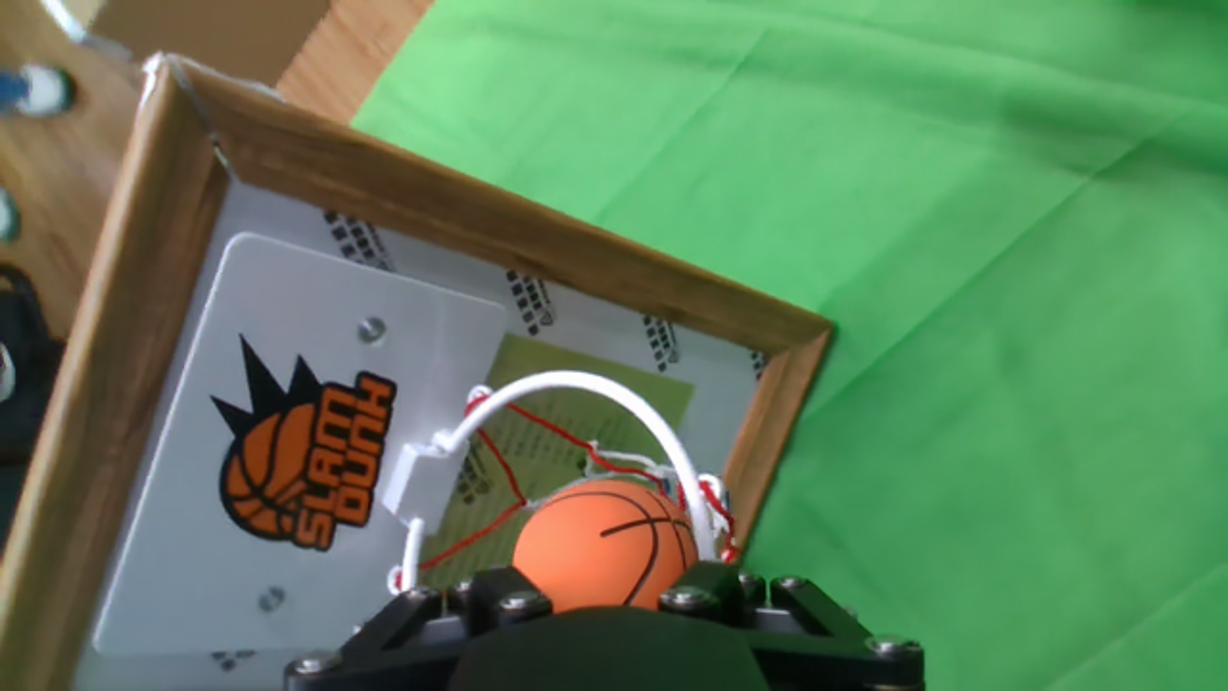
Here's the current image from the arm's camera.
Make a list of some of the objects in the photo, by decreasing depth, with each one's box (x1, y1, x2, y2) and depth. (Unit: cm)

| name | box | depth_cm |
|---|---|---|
| shoe | [0, 188, 19, 244] | 228.0 |
| shoe | [0, 65, 75, 117] | 212.8 |
| black bag | [0, 263, 63, 465] | 158.1 |
| cardboard box | [0, 56, 833, 691] | 28.9 |
| wooden frame box | [0, 58, 833, 689] | 28.3 |

